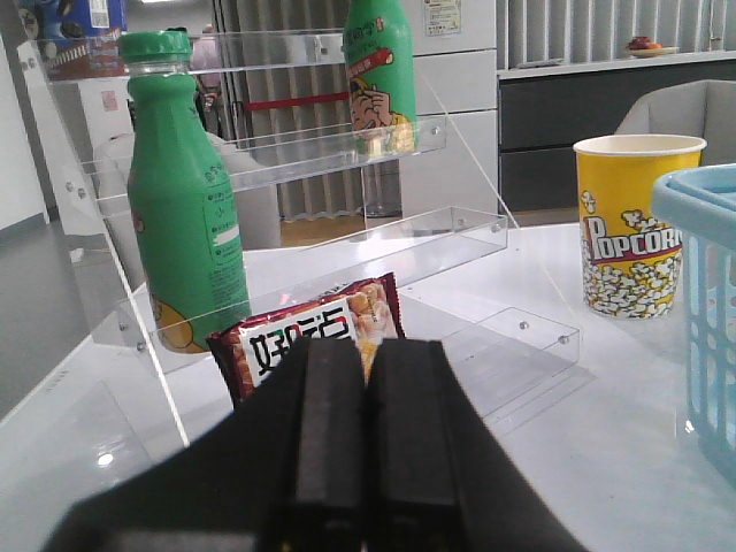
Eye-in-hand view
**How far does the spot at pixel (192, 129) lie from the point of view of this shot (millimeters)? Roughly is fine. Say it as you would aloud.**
Three hundred fifty-five millimetres.

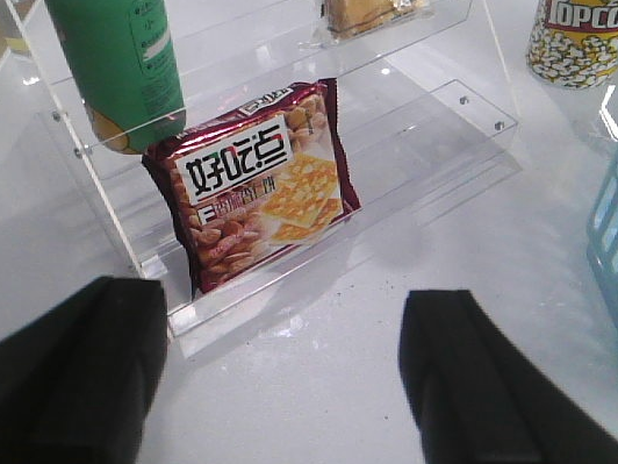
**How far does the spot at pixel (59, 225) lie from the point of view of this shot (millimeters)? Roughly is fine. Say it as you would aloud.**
Four hundred seventy-six millimetres.

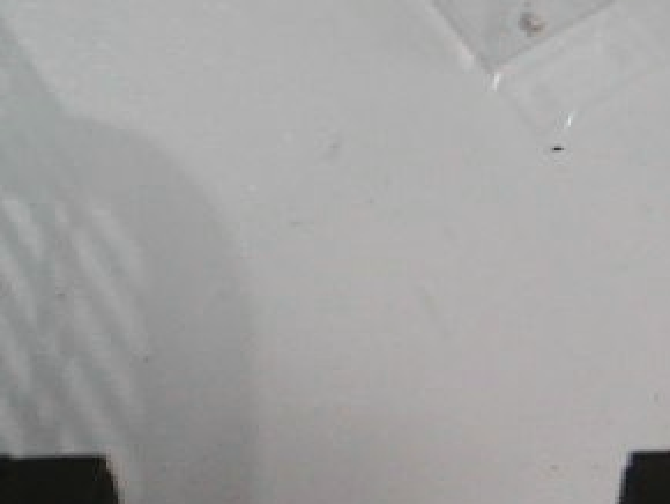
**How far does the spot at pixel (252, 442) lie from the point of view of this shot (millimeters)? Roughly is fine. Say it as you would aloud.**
Three hundred twenty millimetres.

